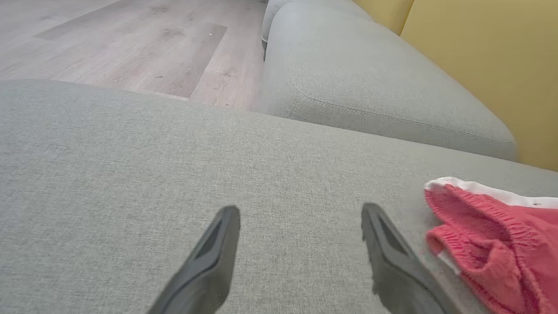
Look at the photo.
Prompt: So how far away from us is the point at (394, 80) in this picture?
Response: The camera is 70.5cm from the point at (394, 80).

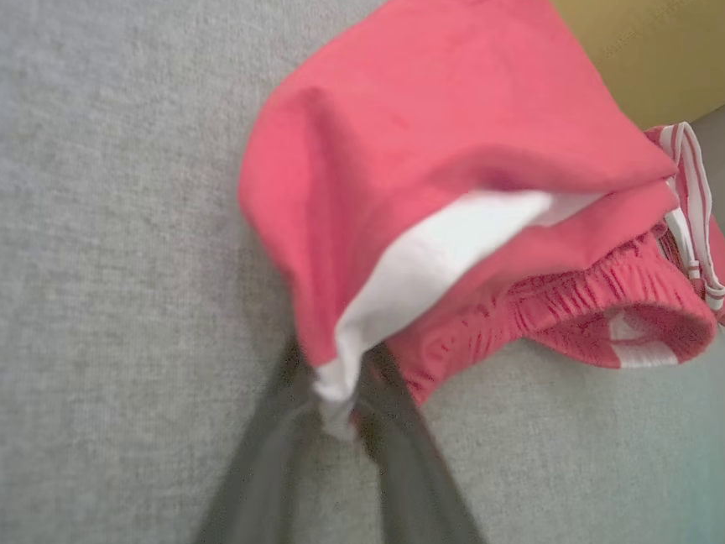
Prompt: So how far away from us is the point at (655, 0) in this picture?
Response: The camera is 55.1cm from the point at (655, 0).

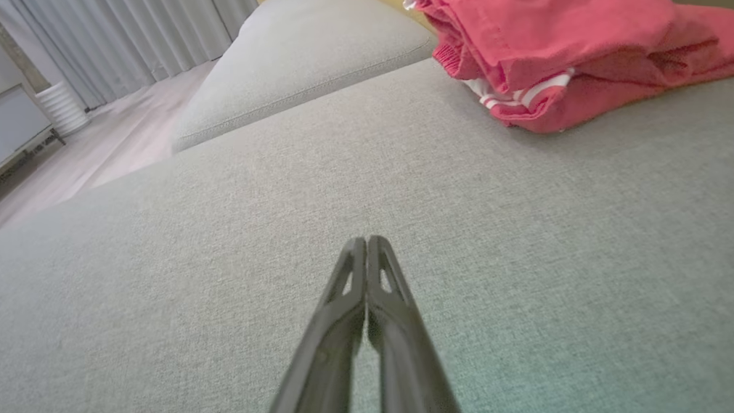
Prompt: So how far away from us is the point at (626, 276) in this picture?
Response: The camera is 15.5cm from the point at (626, 276).

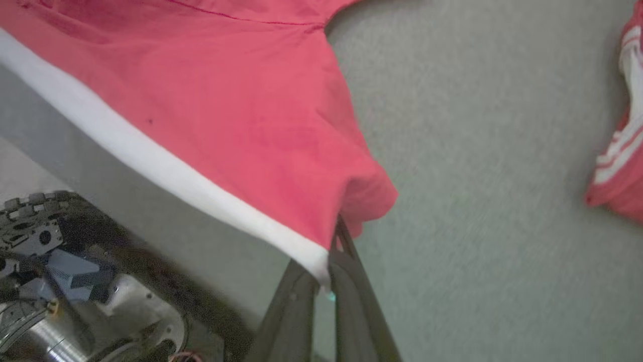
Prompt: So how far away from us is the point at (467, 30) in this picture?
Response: The camera is 19.8cm from the point at (467, 30).

